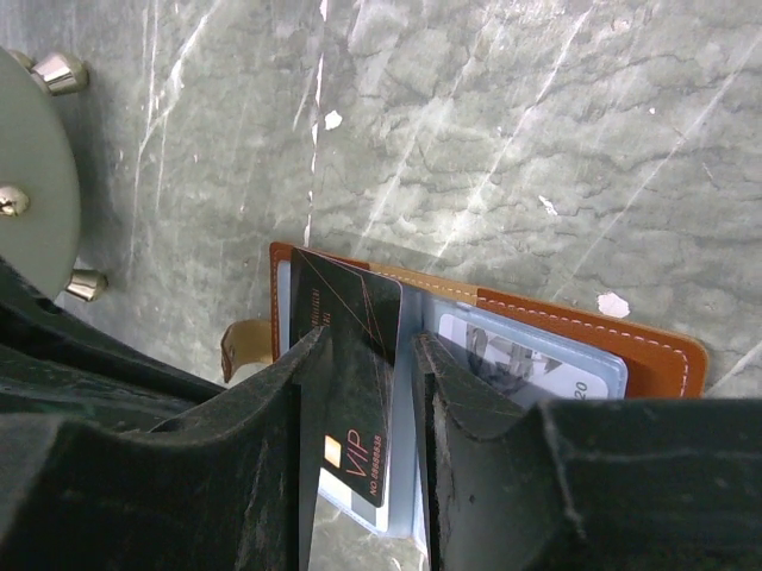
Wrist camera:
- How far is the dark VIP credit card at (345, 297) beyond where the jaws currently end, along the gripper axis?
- About 14 mm.
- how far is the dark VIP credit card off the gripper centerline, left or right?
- Left: 12 mm.
